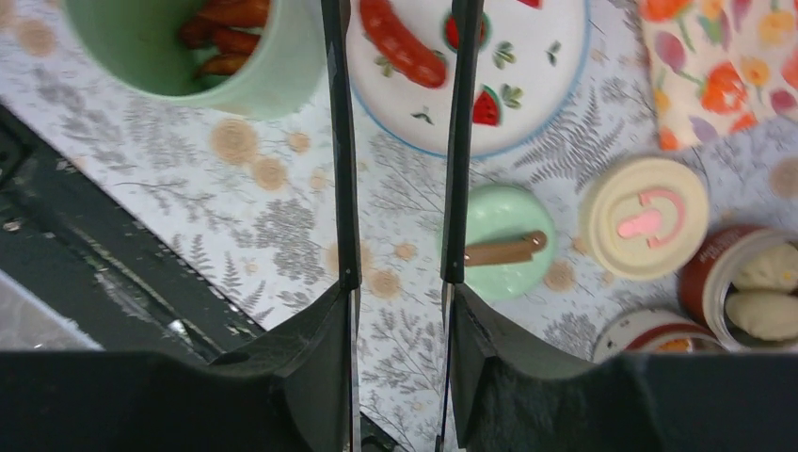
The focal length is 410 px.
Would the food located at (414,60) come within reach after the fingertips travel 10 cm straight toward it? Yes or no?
no

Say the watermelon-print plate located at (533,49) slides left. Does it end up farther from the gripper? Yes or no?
no

